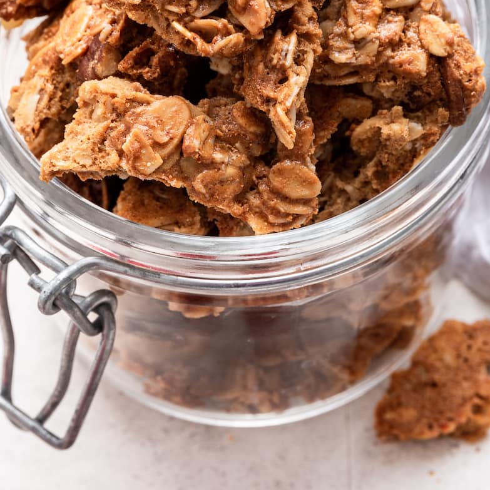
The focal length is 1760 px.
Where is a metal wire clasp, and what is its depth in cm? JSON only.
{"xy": [50, 301], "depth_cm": 32.0}
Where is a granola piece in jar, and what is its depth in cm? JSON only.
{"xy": [191, 152], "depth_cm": 30.7}
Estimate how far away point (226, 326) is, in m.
0.35
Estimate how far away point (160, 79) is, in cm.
31.9
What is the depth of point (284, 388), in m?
0.38
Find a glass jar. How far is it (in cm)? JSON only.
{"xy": [224, 286], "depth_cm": 33.1}
